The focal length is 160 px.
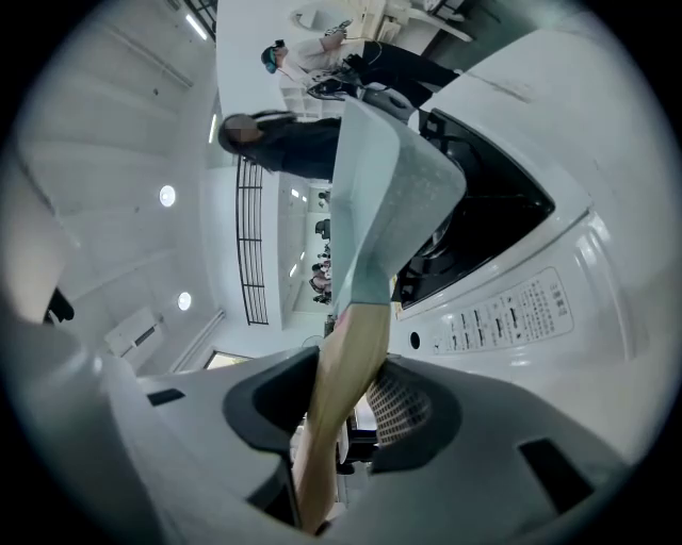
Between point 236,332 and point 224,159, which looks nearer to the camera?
point 224,159

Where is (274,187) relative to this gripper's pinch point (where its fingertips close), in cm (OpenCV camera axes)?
(-180.9, -223.6, 378.0)

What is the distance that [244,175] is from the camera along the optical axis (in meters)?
3.654

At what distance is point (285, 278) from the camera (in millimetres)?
5160

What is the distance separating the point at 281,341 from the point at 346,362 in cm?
571.4

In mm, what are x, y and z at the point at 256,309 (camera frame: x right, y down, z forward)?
(-2913, 1385, 5021)

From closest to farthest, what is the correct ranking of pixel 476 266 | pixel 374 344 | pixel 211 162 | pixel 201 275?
pixel 374 344 → pixel 476 266 → pixel 211 162 → pixel 201 275

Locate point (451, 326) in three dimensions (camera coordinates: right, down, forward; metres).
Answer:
(0.098, 0.052, 0.124)

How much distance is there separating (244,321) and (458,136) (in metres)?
6.511

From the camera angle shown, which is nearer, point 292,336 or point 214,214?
point 214,214

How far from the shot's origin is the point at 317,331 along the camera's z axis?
524.8cm

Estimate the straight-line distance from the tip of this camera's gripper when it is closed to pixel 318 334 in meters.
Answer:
5.563

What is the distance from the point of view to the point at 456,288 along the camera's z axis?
126 mm

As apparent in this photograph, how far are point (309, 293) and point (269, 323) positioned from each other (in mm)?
1811

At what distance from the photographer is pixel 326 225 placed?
9.043ft

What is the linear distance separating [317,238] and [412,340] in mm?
5146

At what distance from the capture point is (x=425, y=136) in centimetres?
15.9

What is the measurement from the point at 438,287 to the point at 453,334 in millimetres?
51

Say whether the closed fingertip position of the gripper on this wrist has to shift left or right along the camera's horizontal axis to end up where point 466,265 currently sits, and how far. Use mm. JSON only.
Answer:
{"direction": "right", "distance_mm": 115}

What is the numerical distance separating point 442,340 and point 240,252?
17.368 feet

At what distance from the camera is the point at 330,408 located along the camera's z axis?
0.070 metres

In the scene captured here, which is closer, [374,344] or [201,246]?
[374,344]

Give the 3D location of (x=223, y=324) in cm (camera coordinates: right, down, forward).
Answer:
(-421.9, 197.9, 480.4)

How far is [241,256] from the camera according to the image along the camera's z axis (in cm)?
439.1

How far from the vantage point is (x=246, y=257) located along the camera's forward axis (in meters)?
4.426

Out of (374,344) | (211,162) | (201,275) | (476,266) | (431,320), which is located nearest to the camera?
(374,344)

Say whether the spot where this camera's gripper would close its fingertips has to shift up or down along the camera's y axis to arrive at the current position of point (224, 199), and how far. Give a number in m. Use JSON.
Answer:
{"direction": "up", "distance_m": 2.044}
